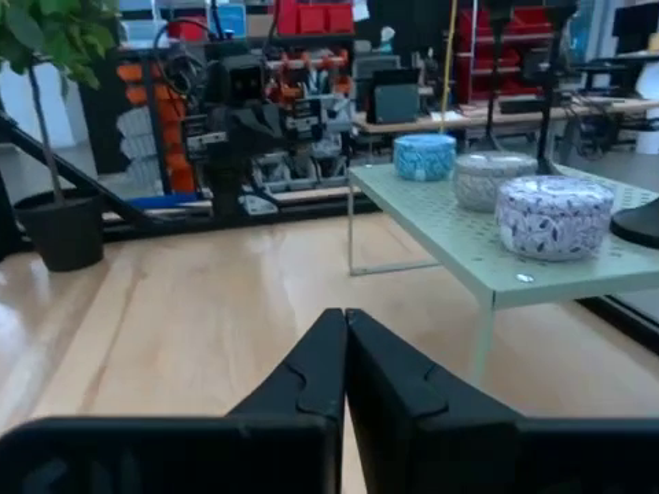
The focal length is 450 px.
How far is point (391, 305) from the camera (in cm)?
49.5
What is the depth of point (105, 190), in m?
0.706
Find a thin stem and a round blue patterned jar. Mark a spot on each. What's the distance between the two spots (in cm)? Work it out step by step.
Thin stem: at (30, 70), depth ≈ 51.7 cm
Round blue patterned jar: at (424, 151), depth ≈ 43.1 cm
Gap across the image ≈ 45.1 cm
Depth gap = 51.7 − 43.1 = 8.6 cm
Total distance = √(gap across the image² + depth gap²) = √(45.1² + 8.6²) = 45.9 cm
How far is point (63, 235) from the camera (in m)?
0.610
